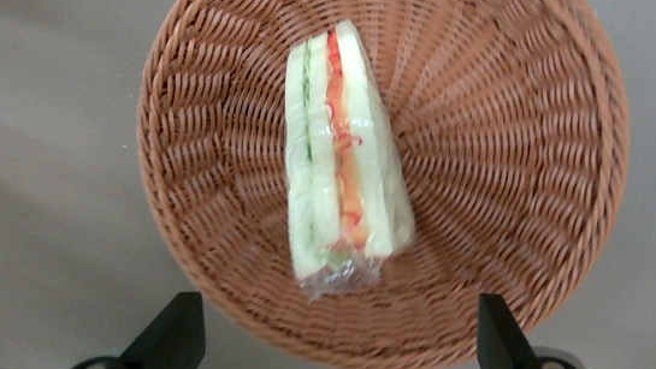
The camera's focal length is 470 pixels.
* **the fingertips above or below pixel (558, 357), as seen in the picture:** Above.
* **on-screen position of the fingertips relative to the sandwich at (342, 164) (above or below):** Below.
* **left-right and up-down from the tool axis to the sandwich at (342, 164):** Left by 1 cm, up by 3 cm.
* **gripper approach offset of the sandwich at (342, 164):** 7 cm.
